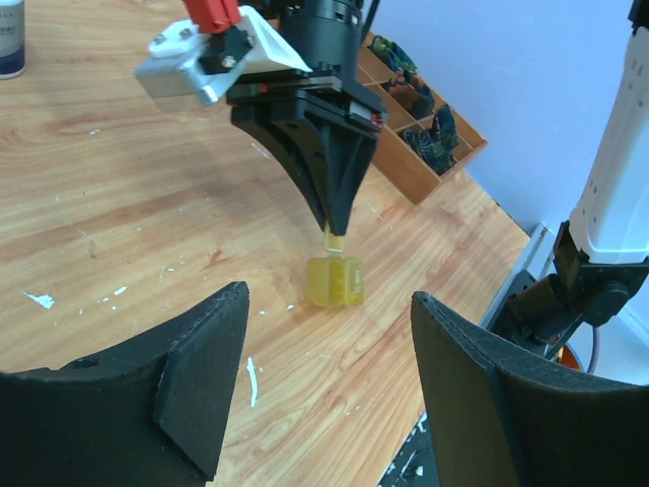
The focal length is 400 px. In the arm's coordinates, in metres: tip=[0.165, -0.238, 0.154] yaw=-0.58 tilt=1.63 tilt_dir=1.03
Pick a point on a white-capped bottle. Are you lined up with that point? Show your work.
White-capped bottle: at (16, 61)
Spot straight below the gripper: (213, 420)
Gap right in the picture: about -0.221 m
Gap up in the picture: about 0.224 m
Picture right, in the arm's axes = (cos(yaw), sin(yaw)) = (cos(-0.58), sin(-0.58)) = (0.836, -0.548)
Picture up, in the arm's axes = (-sin(yaw), cos(yaw)) = (0.548, 0.836)
Move = gap right * picture right + gap up * picture up = -0.221 * (0.836, -0.548) + 0.224 * (0.548, 0.836) = (-0.062, 0.308) m
Target = tip + move = (0.165, -0.238) + (-0.062, 0.308) = (0.103, 0.070) m
Distance to move = sqrt((-0.062)^2 + 0.308^2) = 0.314 m
Lined up (within 0.02 m)? 0.314 >= 0.02, so no
